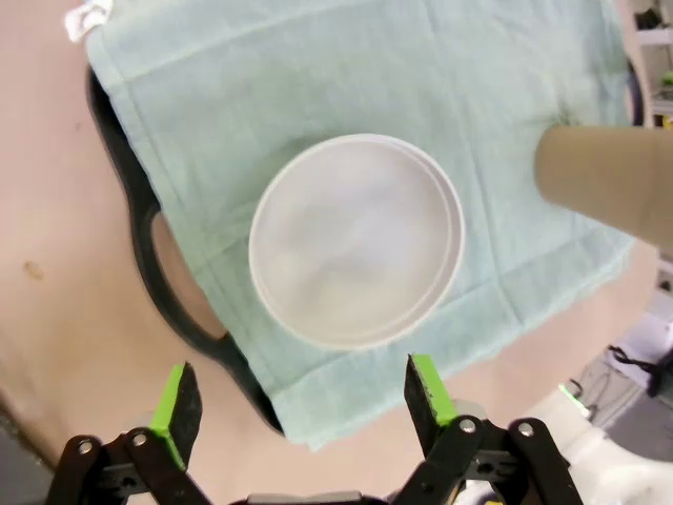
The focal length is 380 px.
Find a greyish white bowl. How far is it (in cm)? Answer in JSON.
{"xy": [358, 237], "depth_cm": 22.5}
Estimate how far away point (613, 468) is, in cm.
36.3
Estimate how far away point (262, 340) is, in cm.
23.6
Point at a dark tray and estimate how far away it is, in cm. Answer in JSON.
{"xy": [155, 266], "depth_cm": 18.7}
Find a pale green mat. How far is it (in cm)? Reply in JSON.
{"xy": [317, 95], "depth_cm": 20.3}
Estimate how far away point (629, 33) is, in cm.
26.4
